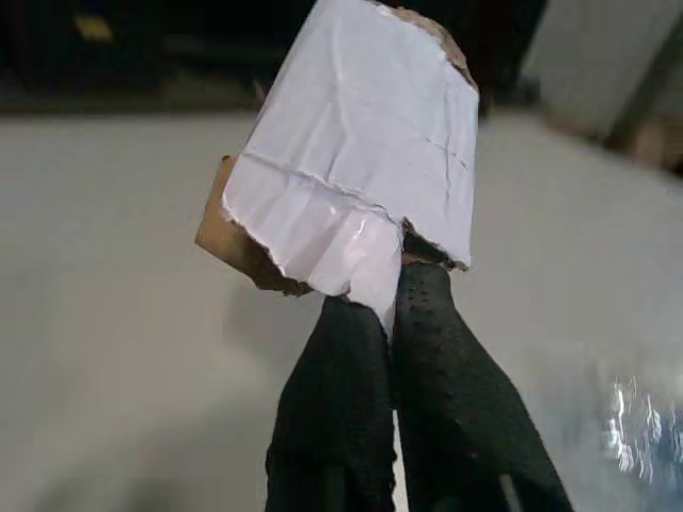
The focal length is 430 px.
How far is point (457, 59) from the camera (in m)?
0.137
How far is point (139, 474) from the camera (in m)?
0.176
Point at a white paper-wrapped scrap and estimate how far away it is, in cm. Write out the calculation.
Position in the image: (359, 148)
Endpoints: (265, 105), (472, 209)
Apparent span = sqrt((472 - 265)^2 + (209 - 105)^2) = 232 px
True span: about 6.0 cm
Depth = focal length * true span / apparent span = 430 * 6.0 / 232 = 11.1 cm
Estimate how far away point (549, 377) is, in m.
0.263
